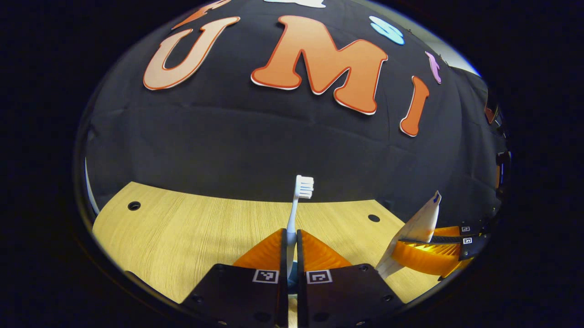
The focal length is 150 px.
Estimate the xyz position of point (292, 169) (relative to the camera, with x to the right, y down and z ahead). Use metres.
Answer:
(0.003, 0.009, 0.429)

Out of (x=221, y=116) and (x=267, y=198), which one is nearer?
(x=221, y=116)

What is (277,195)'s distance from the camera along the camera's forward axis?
1.515 feet

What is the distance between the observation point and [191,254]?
20.1 centimetres

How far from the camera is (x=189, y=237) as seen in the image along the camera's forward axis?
0.807ft

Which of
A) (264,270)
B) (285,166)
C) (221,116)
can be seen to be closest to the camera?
(264,270)

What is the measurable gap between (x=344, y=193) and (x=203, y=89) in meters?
0.596

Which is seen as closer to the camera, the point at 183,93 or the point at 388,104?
the point at 183,93

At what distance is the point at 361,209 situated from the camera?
51.3 cm

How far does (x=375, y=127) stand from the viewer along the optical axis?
0.414 meters

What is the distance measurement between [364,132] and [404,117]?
0.246 m

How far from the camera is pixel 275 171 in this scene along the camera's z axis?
42.1cm

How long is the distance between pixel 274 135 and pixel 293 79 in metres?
0.176

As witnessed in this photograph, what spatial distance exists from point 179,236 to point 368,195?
26.89 inches

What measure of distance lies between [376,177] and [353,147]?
0.202 meters

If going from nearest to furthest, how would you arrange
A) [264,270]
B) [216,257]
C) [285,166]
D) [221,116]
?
[264,270] → [216,257] → [221,116] → [285,166]

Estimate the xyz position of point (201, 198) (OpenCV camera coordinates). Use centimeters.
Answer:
(-29.1, 11.8, 40.0)

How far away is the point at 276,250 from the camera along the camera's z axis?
99 millimetres

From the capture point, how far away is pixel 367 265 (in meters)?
0.063

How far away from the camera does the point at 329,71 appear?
1.024ft

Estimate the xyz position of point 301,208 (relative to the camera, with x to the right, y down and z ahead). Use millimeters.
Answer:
(33, 159, 473)

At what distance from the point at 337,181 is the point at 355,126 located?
0.697 ft

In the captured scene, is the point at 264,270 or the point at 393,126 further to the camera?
the point at 393,126
